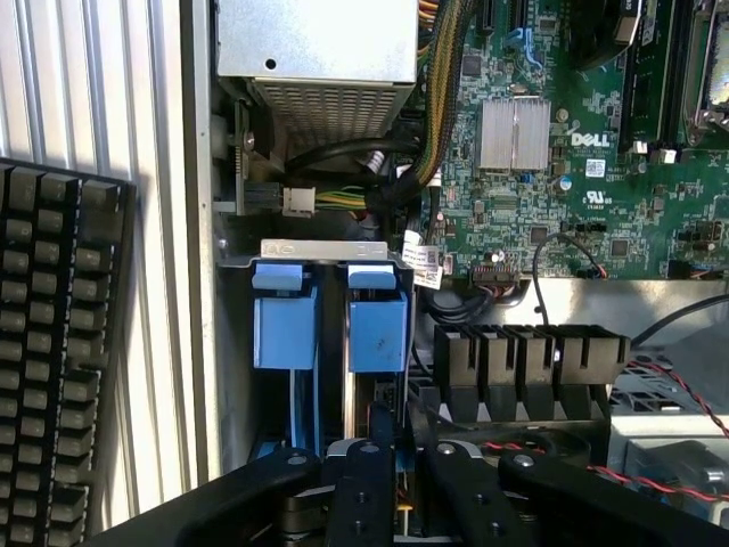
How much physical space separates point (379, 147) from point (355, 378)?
0.108 meters

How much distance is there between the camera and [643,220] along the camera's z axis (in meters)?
0.305

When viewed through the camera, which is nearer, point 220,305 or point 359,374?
point 220,305

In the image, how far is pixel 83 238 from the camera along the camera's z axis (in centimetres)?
27.7

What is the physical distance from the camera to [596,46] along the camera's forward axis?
238 millimetres

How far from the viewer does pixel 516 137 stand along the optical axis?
283 mm

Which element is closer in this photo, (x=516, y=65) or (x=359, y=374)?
(x=359, y=374)

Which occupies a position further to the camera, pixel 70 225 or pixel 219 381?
pixel 70 225

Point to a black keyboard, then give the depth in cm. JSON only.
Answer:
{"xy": [58, 364], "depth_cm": 28.6}

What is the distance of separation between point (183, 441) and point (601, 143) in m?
0.367

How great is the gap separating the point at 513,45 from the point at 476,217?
10.8 cm

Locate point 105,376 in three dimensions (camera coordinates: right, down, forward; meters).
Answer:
(-0.175, 0.066, 0.302)

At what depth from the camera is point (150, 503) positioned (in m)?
0.344

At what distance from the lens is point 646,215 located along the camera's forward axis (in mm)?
305

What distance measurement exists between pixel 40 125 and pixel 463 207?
285mm

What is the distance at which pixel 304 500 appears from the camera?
0.097 m

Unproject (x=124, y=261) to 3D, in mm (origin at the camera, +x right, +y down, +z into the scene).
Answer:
(-160, -11, 298)

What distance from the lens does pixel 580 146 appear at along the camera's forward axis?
0.295m
